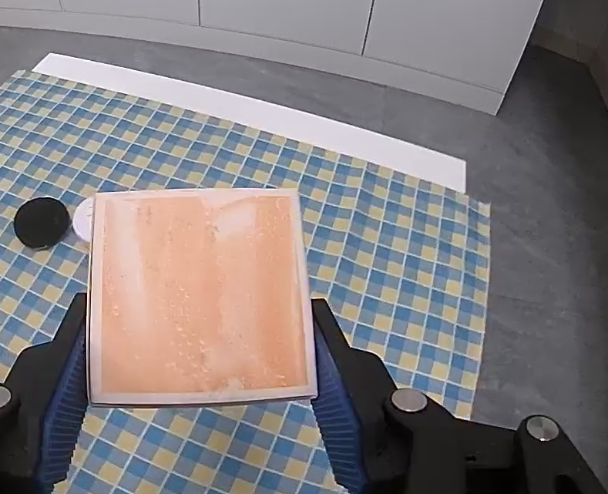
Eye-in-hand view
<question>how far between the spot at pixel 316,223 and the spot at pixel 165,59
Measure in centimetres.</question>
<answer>104.6 cm</answer>
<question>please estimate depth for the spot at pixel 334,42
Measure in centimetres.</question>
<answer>121.4 cm</answer>
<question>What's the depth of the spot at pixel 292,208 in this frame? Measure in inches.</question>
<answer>4.4 in</answer>
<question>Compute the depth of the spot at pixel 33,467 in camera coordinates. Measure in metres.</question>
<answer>0.059 m</answer>
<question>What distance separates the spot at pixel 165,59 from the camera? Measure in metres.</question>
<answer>1.250 m</answer>
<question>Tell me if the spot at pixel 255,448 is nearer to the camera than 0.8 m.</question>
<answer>yep</answer>
